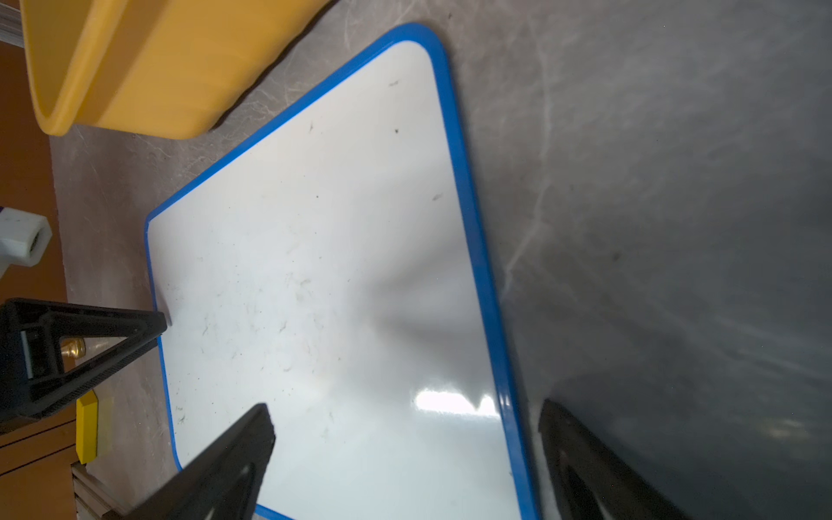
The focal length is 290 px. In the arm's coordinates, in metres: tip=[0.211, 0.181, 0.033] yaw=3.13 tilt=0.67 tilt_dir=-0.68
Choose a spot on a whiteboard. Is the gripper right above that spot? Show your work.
Whiteboard: at (322, 284)
Going straight down, the gripper lands at: (446, 385)
Gap right in the image ≈ -0.071 m
Gap up in the image ≈ 0.032 m
Image right, in the arm's axes = (cos(yaw), sin(yaw)) = (cos(3.13), sin(3.13)) = (-1.000, 0.012)
Image up, in the arm's axes = (-sin(yaw), cos(yaw)) = (-0.012, -1.000)
Move = gap right × image right + gap up × image up = -0.071 × (-1.000, 0.012) + 0.032 × (-0.012, -1.000) = (0.071, -0.033) m
Goal = tip + move = (0.211, 0.181) + (0.071, -0.033) = (0.282, 0.148) m
Length of the move = √(0.071² + (-0.033)²) = 0.078 m
Lined up (within 0.02 m)? 0.078 ≥ 0.02, so no
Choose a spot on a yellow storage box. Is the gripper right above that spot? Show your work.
Yellow storage box: at (137, 66)
Going straight down, the gripper lands at: (446, 385)
Gap right in the image ≈ -0.128 m
Gap up in the image ≈ 0.126 m
Image right, in the arm's axes = (cos(yaw), sin(yaw)) = (cos(3.13), sin(3.13)) = (-1.000, 0.012)
Image up, in the arm's axes = (-sin(yaw), cos(yaw)) = (-0.012, -1.000)
Move = gap right × image right + gap up × image up = -0.128 × (-1.000, 0.012) + 0.126 × (-0.012, -1.000) = (0.126, -0.128) m
Goal = tip + move = (0.211, 0.181) + (0.126, -0.128) = (0.337, 0.053) m
Length of the move = √(0.126² + (-0.128)²) = 0.180 m
Lined up (within 0.02 m)? 0.180 ≥ 0.02, so no
